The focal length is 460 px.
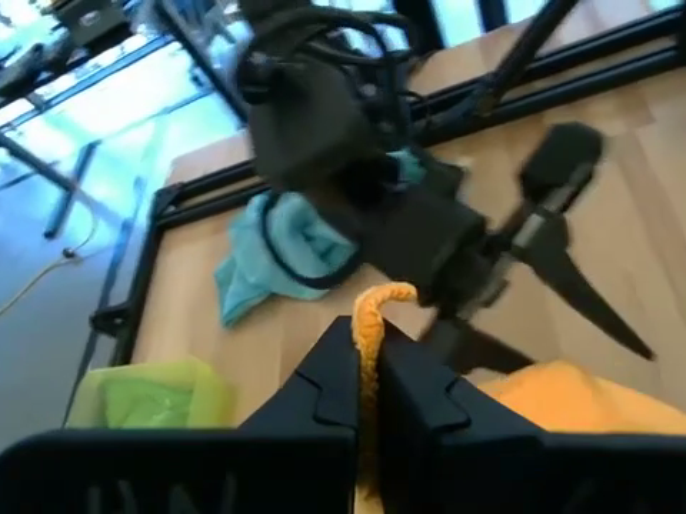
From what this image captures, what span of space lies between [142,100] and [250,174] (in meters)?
3.058

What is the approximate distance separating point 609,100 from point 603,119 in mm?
28

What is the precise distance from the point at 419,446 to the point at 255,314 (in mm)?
529

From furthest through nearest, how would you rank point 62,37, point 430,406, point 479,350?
point 62,37 → point 479,350 → point 430,406

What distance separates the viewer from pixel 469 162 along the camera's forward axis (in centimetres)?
56.2

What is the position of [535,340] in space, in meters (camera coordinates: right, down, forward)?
(0.173, 0.075, 0.423)

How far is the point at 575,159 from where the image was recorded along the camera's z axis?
241 mm

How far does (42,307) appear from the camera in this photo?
2.499 m

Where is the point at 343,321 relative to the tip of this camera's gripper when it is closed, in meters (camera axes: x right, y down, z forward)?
(-0.005, -0.006, -0.010)

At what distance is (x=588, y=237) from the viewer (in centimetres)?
45.2

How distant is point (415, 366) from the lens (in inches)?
3.08

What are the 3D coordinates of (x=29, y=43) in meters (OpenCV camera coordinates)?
(-1.443, -0.983, 2.048)

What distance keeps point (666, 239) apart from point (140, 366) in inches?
22.40

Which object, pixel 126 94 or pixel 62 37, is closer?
pixel 62 37

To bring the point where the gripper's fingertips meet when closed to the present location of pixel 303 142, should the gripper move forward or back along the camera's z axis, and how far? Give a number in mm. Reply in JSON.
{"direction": "forward", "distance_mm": 124}

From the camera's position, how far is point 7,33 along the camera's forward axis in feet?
7.070

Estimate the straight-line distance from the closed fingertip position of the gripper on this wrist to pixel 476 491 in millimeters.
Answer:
61

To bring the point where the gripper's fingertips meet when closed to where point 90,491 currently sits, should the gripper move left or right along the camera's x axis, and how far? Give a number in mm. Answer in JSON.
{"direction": "left", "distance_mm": 24}

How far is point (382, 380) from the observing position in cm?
8.4

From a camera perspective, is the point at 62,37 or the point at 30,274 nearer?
the point at 62,37

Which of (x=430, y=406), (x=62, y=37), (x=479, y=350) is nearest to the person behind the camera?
(x=430, y=406)

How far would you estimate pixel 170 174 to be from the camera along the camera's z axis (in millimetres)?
840

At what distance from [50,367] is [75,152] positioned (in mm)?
1852

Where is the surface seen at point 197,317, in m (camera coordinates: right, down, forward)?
(-0.198, 0.083, 0.620)

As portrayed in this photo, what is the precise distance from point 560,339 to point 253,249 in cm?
36.2

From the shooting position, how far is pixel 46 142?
143.30 inches

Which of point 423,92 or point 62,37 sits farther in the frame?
point 62,37
